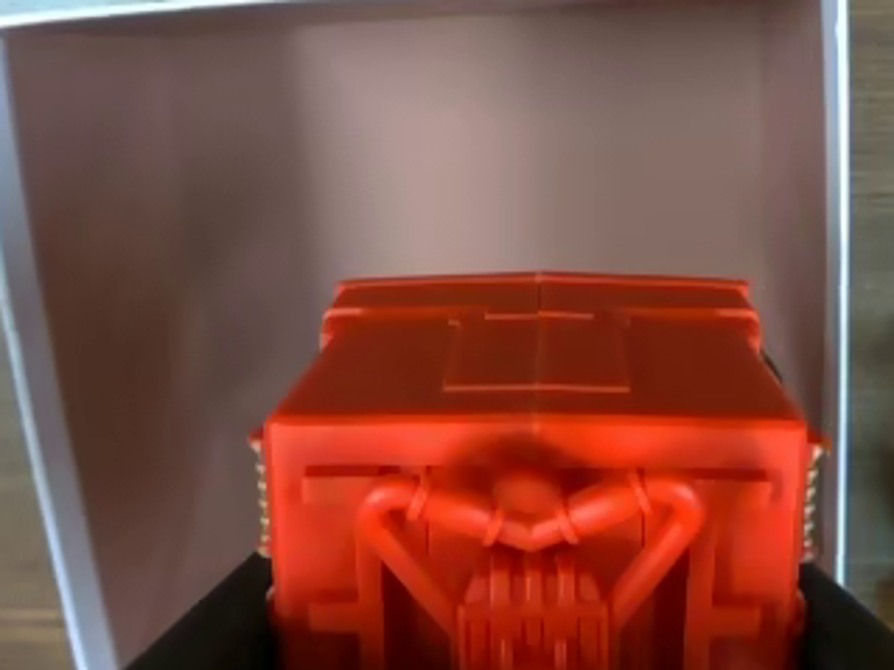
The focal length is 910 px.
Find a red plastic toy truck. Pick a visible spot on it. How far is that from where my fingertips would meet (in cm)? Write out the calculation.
Where the fingertips would meet: pixel (547, 583), depth ≈ 9.5 cm
Red plastic toy truck: pixel (536, 444), depth ≈ 7.3 cm
Forward = object depth - fingertip depth = 7.3 - 9.5 = -2.2 cm
Right of the fingertips ≈ -0.1 cm
Down from the fingertips ≈ -1.9 cm
Distance = sqrt(forward^2 + right^2 + down^2) = sqrt((-2.2)^2 + (-0.1)^2 + (-1.9)^2) = 2.9 cm
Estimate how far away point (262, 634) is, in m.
0.08
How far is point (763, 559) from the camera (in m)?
0.07
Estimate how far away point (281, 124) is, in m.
0.29
